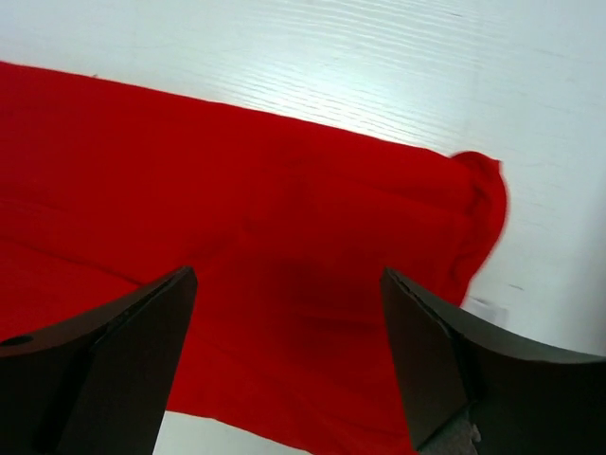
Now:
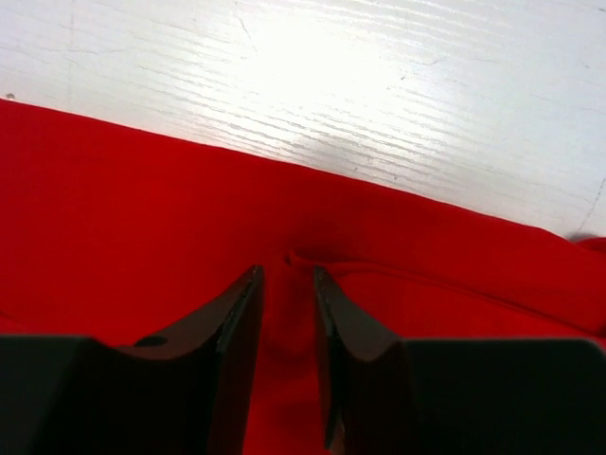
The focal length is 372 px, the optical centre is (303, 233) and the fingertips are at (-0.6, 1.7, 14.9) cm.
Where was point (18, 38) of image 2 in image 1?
[101, 40]
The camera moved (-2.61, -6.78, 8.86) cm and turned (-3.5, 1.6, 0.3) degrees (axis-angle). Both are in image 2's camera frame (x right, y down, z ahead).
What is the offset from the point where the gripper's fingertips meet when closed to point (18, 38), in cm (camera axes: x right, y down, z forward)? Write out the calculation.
In image 1: (101, 40)
Lens distortion: small
Corrected for the turn = (101, 40) rotated by (3.5, -1.6, -0.3) degrees = (79, 8)
Disparity in x = 79 - 18 = 61 px
Pixels from centre = 79 - 303 = -224 px
Depth = (focal length · move right - pixels from centre · move ahead) / disparity = (372 · (-2.61) - (-224) · 8.86) / 61 = (-970.92 - (-1984.64)) / 61 = 1013.72 / 61 = 16.6 cm
Right of the camera ≈ -12.9 cm
Down from the camera ≈ -8.8 cm
Offset = (right, down, depth) - fingertips = (-12.9, -8.8, 16.6) - (-0.6, 1.7, 14.9) = (-12.3, -10.5, 1.7) cm
Between the fingers? no
